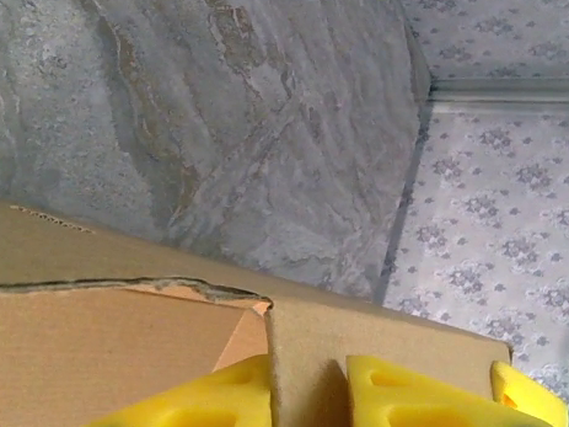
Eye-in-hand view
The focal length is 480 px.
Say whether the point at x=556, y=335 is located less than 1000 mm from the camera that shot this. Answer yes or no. Yes.
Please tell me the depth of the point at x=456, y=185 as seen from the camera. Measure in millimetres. The depth is 757 mm.
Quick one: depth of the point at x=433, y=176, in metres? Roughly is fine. Somewhere near 0.78 m.
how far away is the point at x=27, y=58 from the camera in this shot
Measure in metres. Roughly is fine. Somewhere near 0.25 m.
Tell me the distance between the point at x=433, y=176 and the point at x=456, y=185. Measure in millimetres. I get 42 mm.
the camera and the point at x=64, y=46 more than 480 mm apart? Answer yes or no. No.
